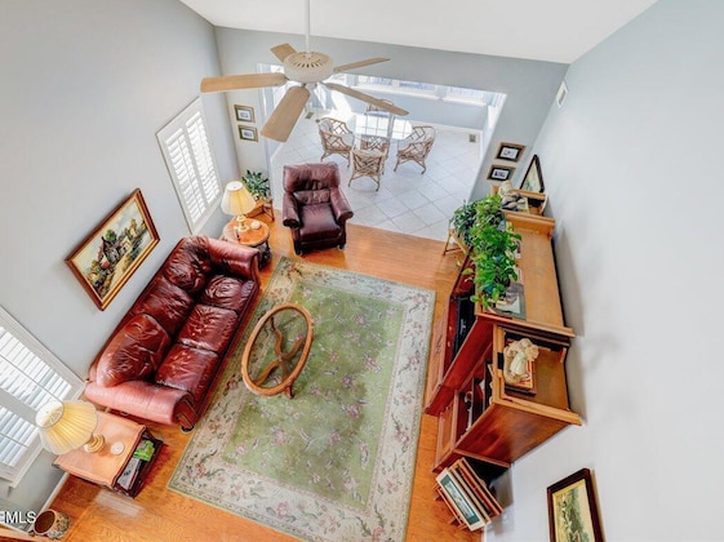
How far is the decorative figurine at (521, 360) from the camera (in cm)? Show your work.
Opposite edges: (520, 338), (520, 380)
Actual size ≈ 25.6 cm
Apparent size = 380 - 338 = 42 px
Focal length ≈ 370 px
Depth = focal length × actual size / apparent size = 370 × 25.6 / 42 = 225.5 cm
